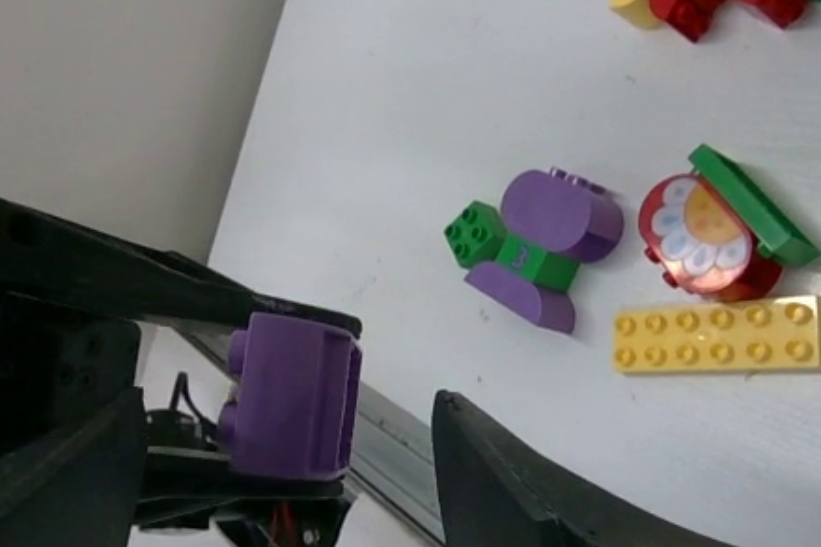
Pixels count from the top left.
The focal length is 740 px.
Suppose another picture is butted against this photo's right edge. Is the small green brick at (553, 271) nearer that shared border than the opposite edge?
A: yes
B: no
A
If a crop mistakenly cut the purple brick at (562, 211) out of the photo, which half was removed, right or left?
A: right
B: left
A
